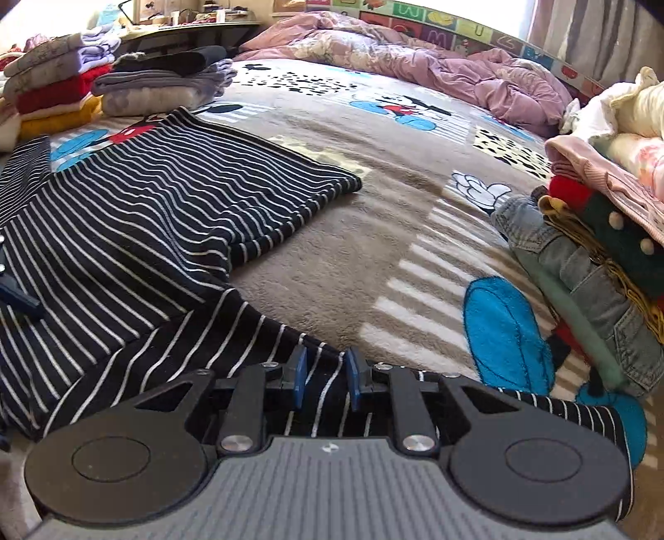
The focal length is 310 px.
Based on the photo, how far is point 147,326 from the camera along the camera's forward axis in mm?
150

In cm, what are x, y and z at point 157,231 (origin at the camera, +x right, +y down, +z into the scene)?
(-12.0, -3.5, 19.3)

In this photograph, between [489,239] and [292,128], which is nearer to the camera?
[489,239]

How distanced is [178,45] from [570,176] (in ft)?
7.817

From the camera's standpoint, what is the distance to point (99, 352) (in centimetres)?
13.1

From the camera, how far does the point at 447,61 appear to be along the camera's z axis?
3.417ft

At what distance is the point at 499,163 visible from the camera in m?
0.472

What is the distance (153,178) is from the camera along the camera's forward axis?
9.91 inches

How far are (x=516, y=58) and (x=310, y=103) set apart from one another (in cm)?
120.2

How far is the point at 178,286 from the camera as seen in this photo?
0.538ft

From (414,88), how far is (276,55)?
2.226ft

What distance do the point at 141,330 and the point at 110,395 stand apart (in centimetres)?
4.2

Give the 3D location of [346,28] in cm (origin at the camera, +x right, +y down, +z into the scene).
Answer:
(9.3, -123.2, 114.3)

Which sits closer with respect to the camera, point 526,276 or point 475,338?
point 475,338

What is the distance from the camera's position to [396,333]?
18.2 centimetres

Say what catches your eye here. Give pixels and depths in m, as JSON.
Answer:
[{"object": "plush cartoon blanket", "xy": [353, 266], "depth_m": 0.220}, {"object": "crumpled pink duvet", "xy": [457, 79], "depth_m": 1.007}]

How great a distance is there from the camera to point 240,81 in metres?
0.686

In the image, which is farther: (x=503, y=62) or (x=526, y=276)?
(x=503, y=62)
